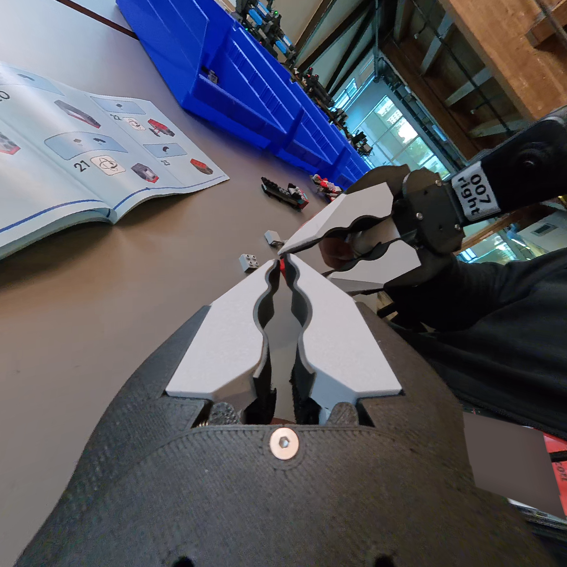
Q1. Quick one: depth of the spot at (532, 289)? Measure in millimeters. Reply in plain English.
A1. The spot at (532, 289) appears at a camera distance of 279 mm.

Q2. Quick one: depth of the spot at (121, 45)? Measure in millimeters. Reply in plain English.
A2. The spot at (121, 45) appears at a camera distance of 327 mm.

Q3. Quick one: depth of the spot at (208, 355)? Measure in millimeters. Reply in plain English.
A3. The spot at (208, 355) appears at a camera distance of 74 mm.

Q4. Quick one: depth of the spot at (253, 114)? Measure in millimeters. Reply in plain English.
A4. The spot at (253, 114) appears at a camera distance of 388 mm.

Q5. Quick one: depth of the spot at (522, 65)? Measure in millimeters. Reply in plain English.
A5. The spot at (522, 65) appears at a camera distance of 3322 mm.

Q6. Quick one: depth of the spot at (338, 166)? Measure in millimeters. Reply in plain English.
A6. The spot at (338, 166) appears at a camera distance of 641 mm.

